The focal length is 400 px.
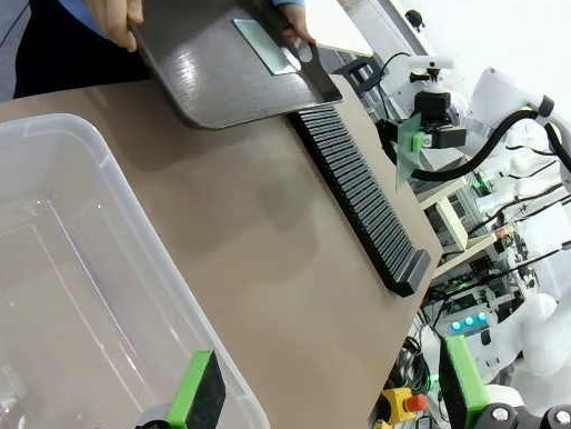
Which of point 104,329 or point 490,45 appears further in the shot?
point 490,45

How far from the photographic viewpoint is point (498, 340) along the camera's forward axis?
0.885 m

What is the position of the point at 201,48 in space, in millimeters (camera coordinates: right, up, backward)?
(-121, 237, -534)

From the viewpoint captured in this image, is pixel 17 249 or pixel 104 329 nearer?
pixel 17 249

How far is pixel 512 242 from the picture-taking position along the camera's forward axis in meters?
2.408

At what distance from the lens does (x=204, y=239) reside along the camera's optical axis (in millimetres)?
487

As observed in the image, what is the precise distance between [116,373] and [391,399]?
64.5 centimetres

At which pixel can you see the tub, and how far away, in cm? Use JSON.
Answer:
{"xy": [70, 247], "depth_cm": 34.9}

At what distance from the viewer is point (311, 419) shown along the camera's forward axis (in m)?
0.472

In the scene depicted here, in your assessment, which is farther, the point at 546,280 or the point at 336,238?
the point at 546,280

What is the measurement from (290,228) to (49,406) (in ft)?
1.424

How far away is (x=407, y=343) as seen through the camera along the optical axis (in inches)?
37.85

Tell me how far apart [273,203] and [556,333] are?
2.314 feet

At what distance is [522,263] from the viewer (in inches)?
87.43

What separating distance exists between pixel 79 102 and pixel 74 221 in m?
0.160

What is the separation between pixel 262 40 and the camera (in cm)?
67.5

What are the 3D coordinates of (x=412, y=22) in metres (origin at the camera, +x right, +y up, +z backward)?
(1.098, 1.724, -3.189)

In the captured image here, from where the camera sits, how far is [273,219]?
1.978 feet
